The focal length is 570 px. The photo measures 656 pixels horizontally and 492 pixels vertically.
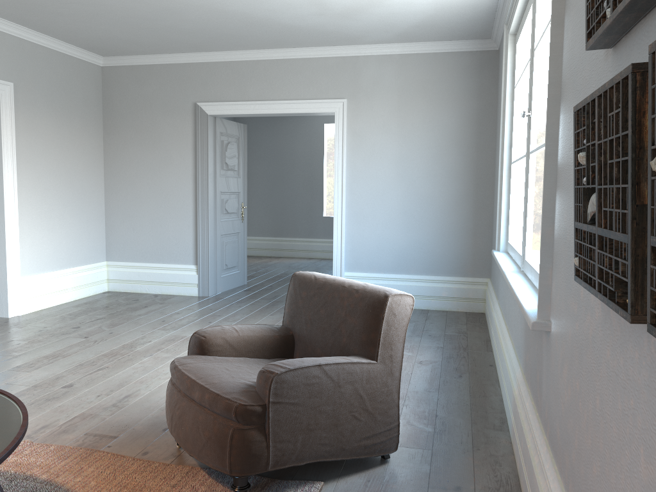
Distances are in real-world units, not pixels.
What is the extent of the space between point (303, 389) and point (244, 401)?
24 cm

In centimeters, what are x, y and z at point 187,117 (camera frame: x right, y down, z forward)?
(-160, -142, 646)

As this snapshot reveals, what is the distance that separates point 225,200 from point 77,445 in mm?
4357

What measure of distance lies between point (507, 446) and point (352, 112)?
4074 mm

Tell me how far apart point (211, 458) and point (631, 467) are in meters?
1.58

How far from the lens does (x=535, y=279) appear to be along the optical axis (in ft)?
9.01

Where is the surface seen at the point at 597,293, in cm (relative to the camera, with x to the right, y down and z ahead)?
(54, 10, 114)

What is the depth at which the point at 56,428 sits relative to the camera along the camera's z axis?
2.92m

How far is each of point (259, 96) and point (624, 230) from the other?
5659 millimetres

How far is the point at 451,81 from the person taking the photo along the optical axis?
5772mm

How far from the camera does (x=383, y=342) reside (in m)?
2.48

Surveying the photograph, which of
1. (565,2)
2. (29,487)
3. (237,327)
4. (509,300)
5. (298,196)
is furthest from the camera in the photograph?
(298,196)

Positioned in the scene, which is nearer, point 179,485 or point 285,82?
point 179,485

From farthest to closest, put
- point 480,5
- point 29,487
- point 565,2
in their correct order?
point 480,5 > point 29,487 > point 565,2

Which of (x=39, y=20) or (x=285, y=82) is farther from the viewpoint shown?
(x=285, y=82)

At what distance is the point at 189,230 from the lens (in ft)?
21.6

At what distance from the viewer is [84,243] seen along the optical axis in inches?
254

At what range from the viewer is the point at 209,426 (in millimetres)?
2213

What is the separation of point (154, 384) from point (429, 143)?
3677 millimetres

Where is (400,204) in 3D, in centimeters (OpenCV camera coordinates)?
(77, -40, 600)

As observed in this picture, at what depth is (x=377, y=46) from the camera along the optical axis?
19.2ft

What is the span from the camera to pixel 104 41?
5874 millimetres

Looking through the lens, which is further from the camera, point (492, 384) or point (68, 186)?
point (68, 186)
